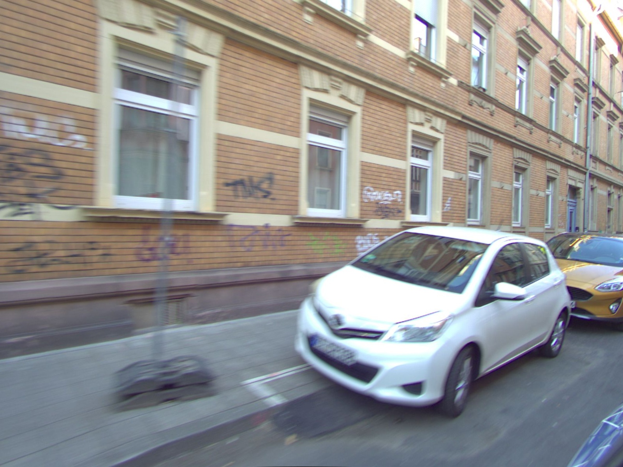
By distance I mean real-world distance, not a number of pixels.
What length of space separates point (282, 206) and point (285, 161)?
706mm

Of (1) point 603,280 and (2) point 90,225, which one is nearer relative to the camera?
(2) point 90,225

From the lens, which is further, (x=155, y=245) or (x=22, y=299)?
(x=155, y=245)

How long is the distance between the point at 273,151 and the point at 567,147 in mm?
14715

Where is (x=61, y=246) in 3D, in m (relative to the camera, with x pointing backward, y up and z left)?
(-4.27, -0.14, 2.79)

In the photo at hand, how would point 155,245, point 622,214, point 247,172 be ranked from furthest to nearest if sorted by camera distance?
point 622,214, point 247,172, point 155,245

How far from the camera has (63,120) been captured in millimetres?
4223

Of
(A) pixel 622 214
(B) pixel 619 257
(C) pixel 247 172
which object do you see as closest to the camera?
(C) pixel 247 172

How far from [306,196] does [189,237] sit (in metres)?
2.69

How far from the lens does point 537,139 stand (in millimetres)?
13668

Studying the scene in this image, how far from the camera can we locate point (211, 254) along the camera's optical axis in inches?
216

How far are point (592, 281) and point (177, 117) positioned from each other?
645 cm

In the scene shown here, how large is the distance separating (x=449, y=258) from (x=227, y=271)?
306 cm

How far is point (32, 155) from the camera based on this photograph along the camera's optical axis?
4049mm

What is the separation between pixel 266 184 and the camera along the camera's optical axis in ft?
19.9

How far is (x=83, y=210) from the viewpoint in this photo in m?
4.40

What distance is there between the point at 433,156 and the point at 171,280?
7.06 m

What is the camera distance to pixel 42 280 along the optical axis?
13.4 feet

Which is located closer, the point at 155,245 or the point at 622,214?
the point at 155,245

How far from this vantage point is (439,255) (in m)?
5.16

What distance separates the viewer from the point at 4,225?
3914 mm

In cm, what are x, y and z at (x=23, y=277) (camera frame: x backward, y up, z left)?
(-402, -45, 304)

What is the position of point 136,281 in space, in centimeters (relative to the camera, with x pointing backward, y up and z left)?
(-472, -56, 216)
